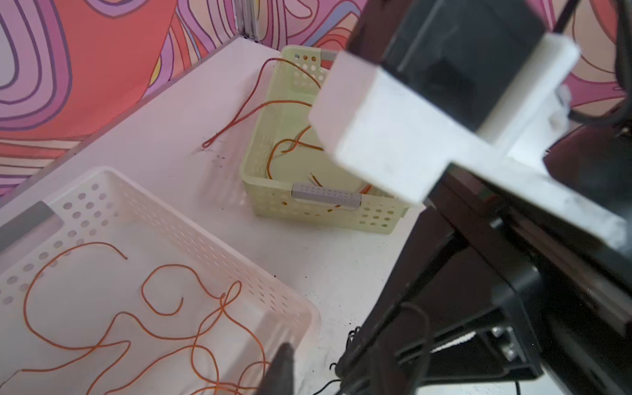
<question>How much depth separates the point at <451, 136> from the point at <141, 25>, in inches?</question>
<answer>18.2 in</answer>
<question>how far away is the point at <24, 198> from the camera in this shot
Give it in inches.</question>
<answer>16.7 in</answer>
<question>If you stretched a string from the point at <141, 25> straight to the point at <24, 198>, how long would it be, in inches?</question>
<answer>11.9 in</answer>
<question>Give me the depth of the point at <193, 82>. Give it in inches.</question>
<answer>23.2 in</answer>
<question>So how far away from us is the point at <191, 240> in this picture, in inches?</question>
<answer>13.4 in</answer>
